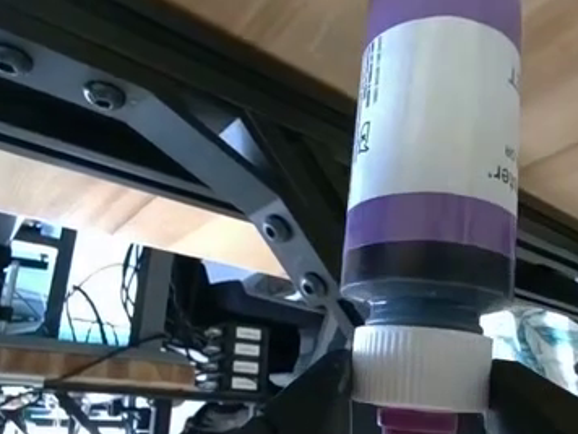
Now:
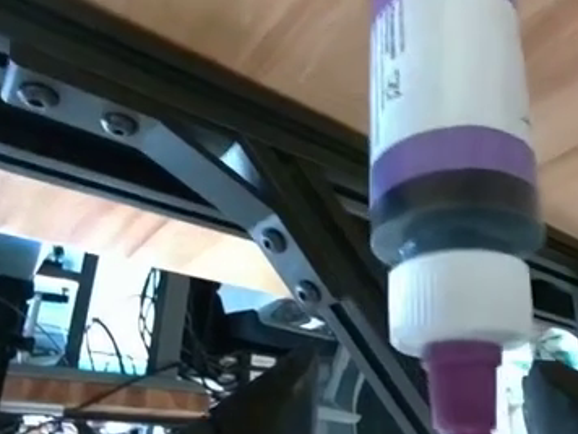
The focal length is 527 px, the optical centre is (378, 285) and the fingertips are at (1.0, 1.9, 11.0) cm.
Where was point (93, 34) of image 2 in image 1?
out of view
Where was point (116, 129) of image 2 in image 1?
[100, 100]
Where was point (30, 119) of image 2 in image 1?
out of view
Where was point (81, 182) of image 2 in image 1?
[60, 156]
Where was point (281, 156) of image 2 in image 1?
[287, 134]
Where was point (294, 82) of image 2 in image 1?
[303, 50]
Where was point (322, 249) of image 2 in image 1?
[331, 239]
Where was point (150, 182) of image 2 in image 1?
[138, 159]
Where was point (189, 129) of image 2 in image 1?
[184, 101]
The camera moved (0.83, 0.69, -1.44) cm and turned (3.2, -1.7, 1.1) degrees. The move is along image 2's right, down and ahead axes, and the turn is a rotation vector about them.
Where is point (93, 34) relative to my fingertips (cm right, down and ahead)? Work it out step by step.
Same point in image 1: out of view, so can't triangulate
Estimated depth ≈ 13.7 cm
Right of the camera = (x - centre x) * depth / focal length = (93 - 378) * 13.7 / 527 = -7.4 cm
Down from the camera = (y - centre y) * depth / focal length = (34 - 285) * 13.7 / 527 = -6.5 cm
From the fingertips = (right, down, depth) - fingertips = (-7.4, -6.5, 13.7) - (1.0, 1.9, 11.0) = (-8.4, -8.4, 2.7) cm
Between the fingers? no
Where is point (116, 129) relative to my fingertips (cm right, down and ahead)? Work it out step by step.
Same point in image 1: (100, 100)
Lens distortion: small
Without the rotation = (100, 100) rotated by (-3.2, 1.7, -1.1) degrees = (121, 140)
Disparity in y = 140 - 129 = 11 px
Pixels from centre = 140 - 285 = -145 px
Depth = (focal length * move down - pixels from centre * move ahead) / disparity = (527 * 0.69 - (-145) * (-1.44)) / 11 = (363.63 - 208.8) / 11 = 154.83 / 11 = 14.1 cm
Right of the camera = (x - centre x) * depth / focal length = (116 - 378) * 14.1 / 527 = -7.0 cm
Down from the camera = (y - centre y) * depth / focal length = (129 - 285) * 14.1 / 527 = -4.2 cm
From the fingertips = (right, down, depth) - fingertips = (-7.0, -4.2, 14.1) - (1.0, 1.9, 11.0) = (-8.0, -6.1, 3.1) cm
Between the fingers? no
